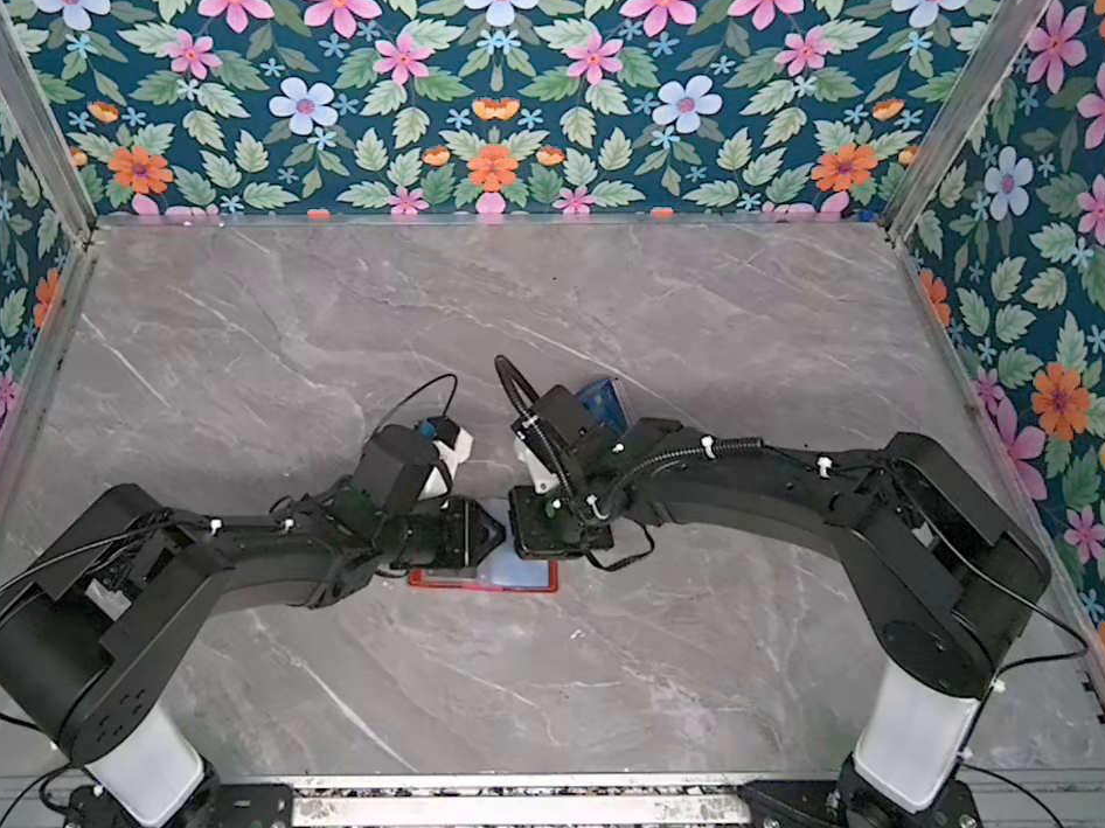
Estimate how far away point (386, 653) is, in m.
0.865
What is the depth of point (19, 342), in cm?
112.9
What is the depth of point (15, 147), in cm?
111.6
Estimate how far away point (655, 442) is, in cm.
68.2
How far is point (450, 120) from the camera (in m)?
1.149
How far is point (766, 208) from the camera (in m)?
1.263
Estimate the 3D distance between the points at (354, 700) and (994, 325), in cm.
89.2
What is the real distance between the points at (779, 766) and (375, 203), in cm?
84.6
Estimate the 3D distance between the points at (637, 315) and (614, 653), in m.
0.440
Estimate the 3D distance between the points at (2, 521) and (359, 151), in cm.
63.1
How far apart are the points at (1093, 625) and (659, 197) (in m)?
0.712
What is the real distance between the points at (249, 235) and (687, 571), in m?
0.733
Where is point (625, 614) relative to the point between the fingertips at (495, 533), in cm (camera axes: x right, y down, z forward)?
13.2, 7.8, -2.5
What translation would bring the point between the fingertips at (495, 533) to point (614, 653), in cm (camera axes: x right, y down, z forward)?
11.8, 10.9, -4.4
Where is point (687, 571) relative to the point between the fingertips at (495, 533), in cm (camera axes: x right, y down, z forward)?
20.5, 4.3, 0.7
